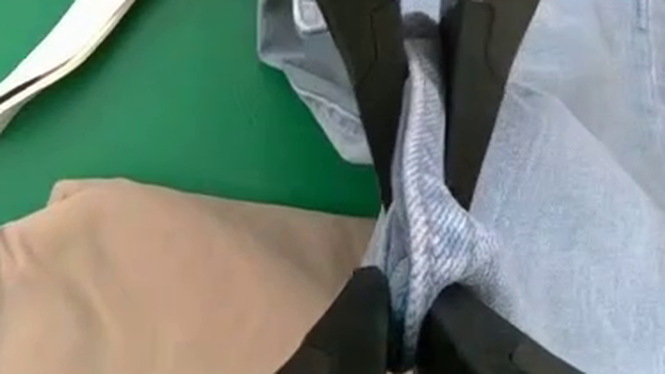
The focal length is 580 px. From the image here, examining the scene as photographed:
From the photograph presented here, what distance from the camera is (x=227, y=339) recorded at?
0.274 m

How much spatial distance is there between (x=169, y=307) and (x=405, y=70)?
19.6cm

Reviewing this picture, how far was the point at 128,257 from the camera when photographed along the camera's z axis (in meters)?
0.274

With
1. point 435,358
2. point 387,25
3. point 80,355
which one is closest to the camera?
point 435,358

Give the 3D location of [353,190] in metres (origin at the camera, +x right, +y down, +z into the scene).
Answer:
(0.012, 0.002, 0.323)

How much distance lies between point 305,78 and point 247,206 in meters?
0.075

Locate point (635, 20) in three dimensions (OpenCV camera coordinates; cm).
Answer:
(17.4, -9.6, 33.0)

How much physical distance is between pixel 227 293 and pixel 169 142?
0.094 meters

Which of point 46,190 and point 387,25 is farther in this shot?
point 46,190

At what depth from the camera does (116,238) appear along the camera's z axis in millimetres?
274

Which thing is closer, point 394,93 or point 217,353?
point 394,93

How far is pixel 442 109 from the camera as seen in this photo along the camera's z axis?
124mm

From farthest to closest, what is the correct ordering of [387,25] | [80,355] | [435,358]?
1. [80,355]
2. [387,25]
3. [435,358]

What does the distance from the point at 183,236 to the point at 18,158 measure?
106mm

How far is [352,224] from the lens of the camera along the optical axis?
30.9 centimetres

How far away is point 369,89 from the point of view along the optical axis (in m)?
0.124

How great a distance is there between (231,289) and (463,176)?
0.176 meters

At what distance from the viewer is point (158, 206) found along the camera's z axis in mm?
280

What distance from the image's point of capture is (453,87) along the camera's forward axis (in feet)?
0.401

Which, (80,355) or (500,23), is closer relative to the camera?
(500,23)

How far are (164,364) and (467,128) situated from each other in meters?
0.211

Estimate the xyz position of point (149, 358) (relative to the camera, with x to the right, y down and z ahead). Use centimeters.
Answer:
(-8.8, 8.3, 27.4)

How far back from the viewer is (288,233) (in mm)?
294
